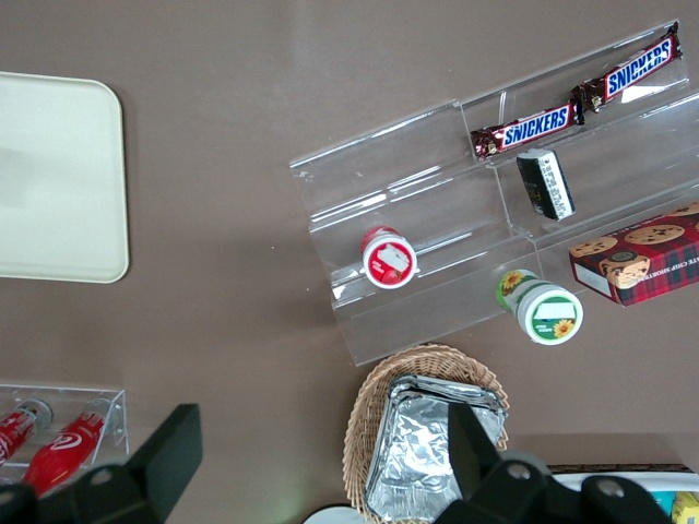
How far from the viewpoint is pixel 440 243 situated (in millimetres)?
595

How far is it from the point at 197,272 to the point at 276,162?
0.19 meters

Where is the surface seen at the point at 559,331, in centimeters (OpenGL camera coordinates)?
(17.2, -6.1, -36.8)

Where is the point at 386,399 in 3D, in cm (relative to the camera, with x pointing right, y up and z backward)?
(4.2, -19.6, -60.4)

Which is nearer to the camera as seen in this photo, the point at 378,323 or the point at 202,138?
the point at 378,323

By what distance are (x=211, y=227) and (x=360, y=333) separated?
0.25 m

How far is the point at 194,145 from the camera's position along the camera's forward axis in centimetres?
55.9

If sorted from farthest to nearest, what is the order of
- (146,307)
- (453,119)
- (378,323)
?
1. (146,307)
2. (453,119)
3. (378,323)

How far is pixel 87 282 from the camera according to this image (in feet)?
1.96

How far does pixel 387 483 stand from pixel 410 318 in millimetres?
240

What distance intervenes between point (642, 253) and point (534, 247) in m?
0.14

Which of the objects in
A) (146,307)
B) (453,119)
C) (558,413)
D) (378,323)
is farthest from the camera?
(558,413)

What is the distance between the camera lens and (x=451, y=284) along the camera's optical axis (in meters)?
0.49

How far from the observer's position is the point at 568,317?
0.36 m

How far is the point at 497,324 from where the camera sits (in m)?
0.63

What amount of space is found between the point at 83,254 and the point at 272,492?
1.481ft

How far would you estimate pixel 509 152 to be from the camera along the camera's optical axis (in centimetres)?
54.1

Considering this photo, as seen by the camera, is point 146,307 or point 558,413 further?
point 558,413

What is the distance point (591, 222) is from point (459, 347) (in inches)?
9.69

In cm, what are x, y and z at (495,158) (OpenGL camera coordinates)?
(17.6, 12.7, -54.8)

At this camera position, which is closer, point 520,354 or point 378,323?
point 378,323

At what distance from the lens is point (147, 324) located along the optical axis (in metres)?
0.62

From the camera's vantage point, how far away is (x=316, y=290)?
2.005 ft
